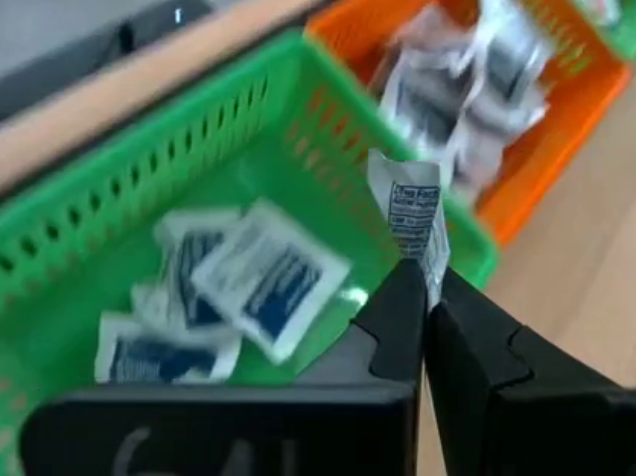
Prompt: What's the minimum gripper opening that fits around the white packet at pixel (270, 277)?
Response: The span of the white packet at pixel (270, 277) from edge to edge is 4.5cm.

